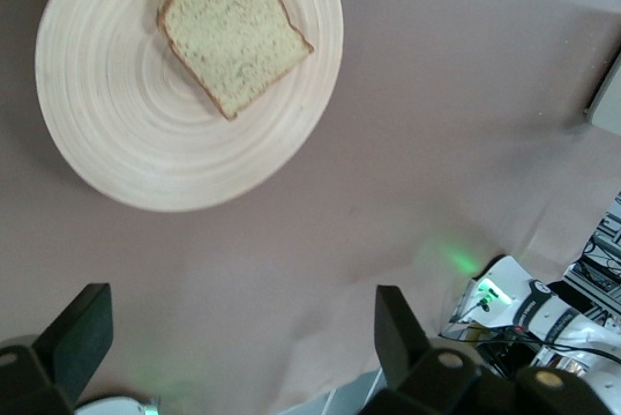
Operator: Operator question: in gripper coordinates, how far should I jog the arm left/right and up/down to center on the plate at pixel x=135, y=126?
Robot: Aligning the claw with the plate at pixel x=135, y=126 in the tool frame takes 12.0 centimetres left and 5.4 centimetres up.
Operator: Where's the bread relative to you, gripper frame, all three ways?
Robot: You'd move 3.4 centimetres left, 15.4 centimetres up and 25.4 centimetres forward.
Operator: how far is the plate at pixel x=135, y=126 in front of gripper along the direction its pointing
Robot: Roughly 26.9 centimetres ahead of the tips.
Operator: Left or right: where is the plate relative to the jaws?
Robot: I'm going with left.
